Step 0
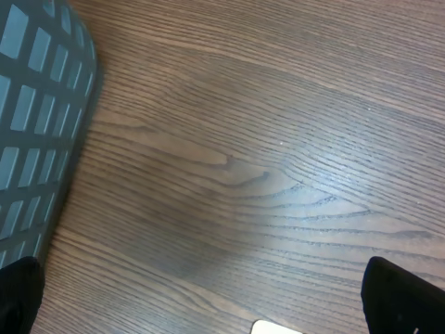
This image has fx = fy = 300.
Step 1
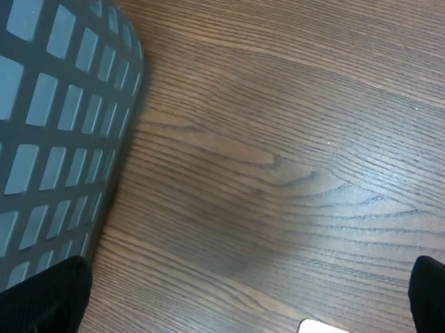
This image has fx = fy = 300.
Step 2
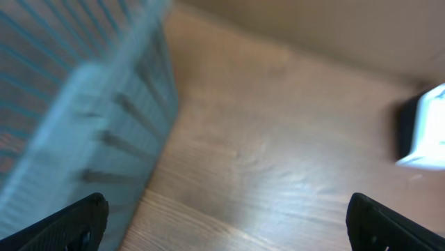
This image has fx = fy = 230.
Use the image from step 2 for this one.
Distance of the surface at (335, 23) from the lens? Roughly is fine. 406 mm.
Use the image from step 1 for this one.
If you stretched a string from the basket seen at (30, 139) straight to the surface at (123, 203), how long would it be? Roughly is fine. 154 mm.
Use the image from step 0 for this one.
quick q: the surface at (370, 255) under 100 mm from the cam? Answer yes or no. No.
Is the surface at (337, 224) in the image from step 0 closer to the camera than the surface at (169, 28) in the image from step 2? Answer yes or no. Yes.
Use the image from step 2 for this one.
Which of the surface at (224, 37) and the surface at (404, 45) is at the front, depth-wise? The surface at (404, 45).
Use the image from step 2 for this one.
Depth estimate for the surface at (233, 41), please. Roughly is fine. 518 mm.
